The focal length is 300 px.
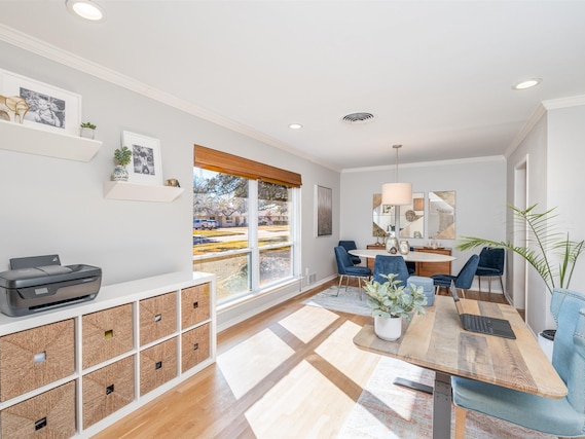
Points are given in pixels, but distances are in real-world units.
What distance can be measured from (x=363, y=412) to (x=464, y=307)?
98 cm

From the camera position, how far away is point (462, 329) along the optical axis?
1.73m

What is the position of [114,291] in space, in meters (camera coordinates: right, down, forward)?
(-1.25, 0.51, 2.06)

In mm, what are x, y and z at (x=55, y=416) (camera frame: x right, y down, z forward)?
(-1305, 1083, 1592)

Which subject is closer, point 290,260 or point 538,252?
point 538,252

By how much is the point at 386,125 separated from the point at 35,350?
12.1 ft

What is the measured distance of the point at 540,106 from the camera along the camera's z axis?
9.82 ft

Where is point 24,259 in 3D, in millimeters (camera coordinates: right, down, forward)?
(-1625, 243, 1746)

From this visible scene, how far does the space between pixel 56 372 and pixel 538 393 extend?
2.26 metres

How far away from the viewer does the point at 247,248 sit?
409 cm

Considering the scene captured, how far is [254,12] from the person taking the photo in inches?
63.3

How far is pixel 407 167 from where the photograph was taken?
6096mm

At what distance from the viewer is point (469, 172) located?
5.63m

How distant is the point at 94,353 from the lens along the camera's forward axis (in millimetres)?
1777

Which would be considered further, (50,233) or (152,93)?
(152,93)

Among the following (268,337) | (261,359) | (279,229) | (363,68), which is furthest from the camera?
(279,229)

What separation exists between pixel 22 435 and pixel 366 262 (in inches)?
216

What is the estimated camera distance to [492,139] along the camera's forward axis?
4256 mm

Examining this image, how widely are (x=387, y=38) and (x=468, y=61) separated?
2.34ft

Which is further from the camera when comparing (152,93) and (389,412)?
(152,93)

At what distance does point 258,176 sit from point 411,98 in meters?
2.02

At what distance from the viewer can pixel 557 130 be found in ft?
9.45

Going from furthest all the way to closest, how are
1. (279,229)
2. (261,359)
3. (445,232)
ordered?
(445,232)
(279,229)
(261,359)
